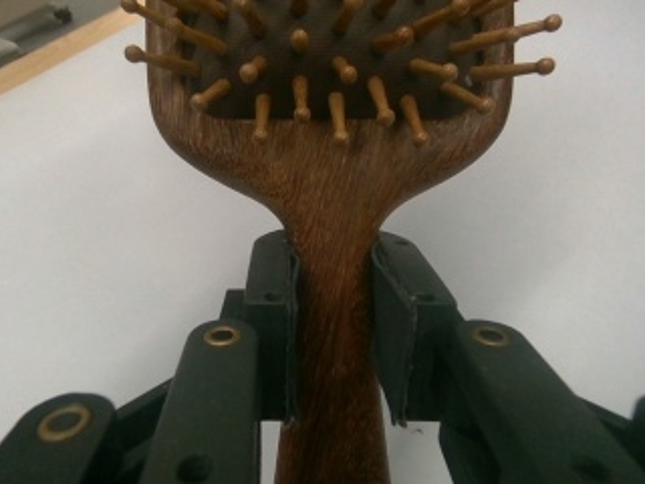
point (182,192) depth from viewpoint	23cm
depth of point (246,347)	7cm
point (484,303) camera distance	17cm
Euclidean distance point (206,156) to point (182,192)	15cm
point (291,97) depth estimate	8cm
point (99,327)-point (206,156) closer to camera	point (206,156)
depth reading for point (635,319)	17cm
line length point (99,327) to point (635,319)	21cm
